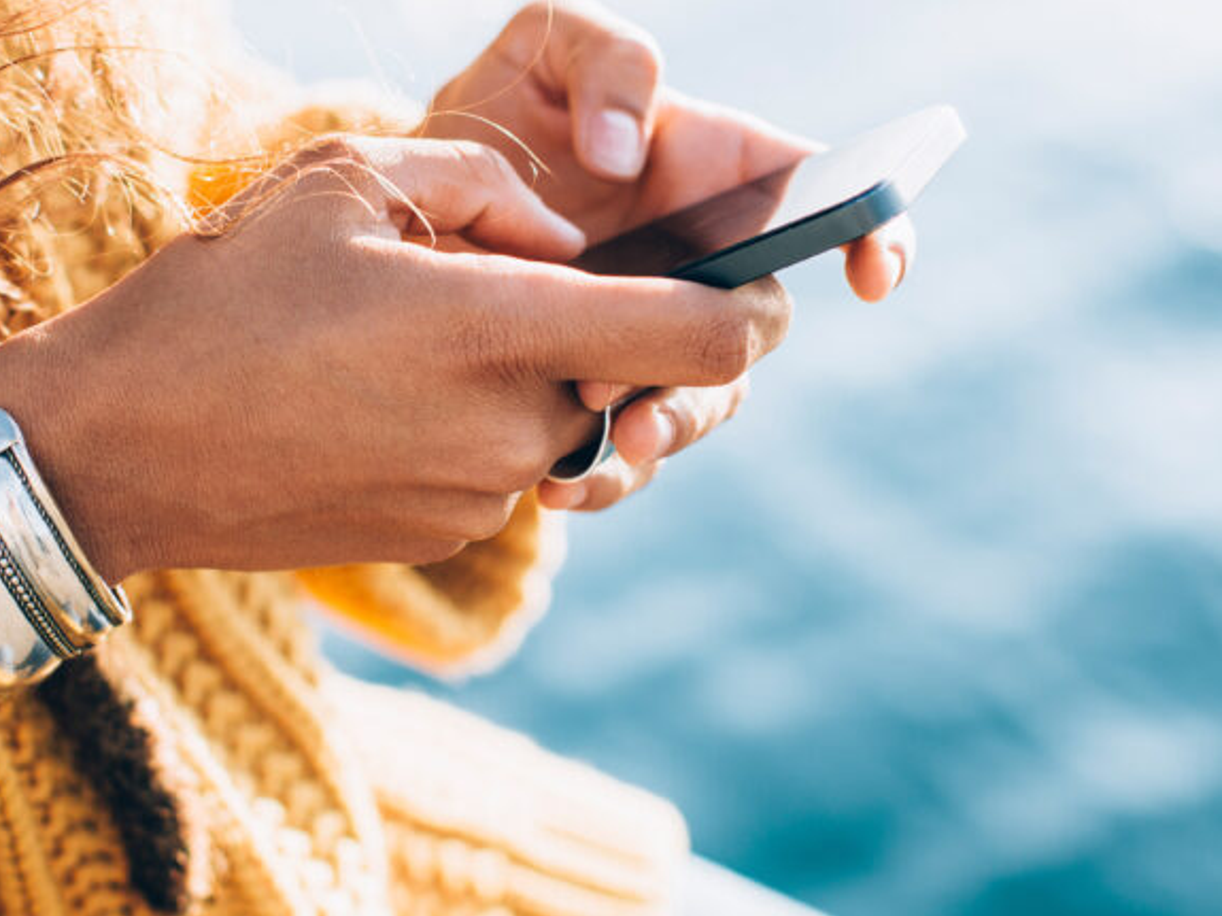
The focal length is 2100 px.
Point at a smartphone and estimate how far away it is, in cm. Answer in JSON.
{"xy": [776, 222], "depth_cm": 39.8}
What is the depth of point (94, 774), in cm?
42.2
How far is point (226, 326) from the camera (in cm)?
35.9
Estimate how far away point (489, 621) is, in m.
0.51
